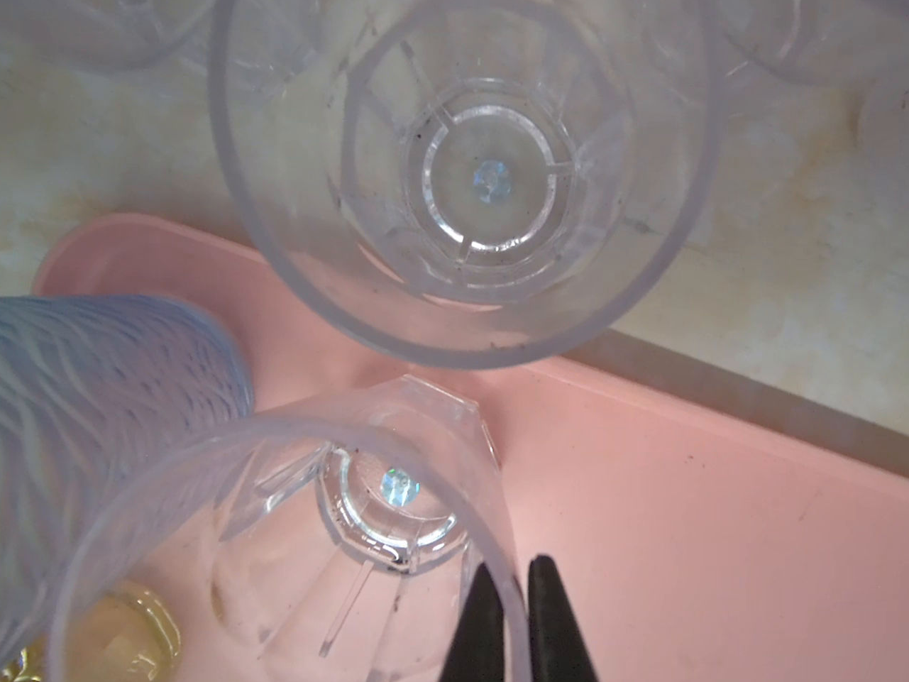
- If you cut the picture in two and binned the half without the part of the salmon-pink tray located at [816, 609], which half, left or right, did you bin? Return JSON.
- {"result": "left"}
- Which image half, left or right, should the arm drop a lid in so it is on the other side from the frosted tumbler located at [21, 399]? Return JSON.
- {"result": "right"}
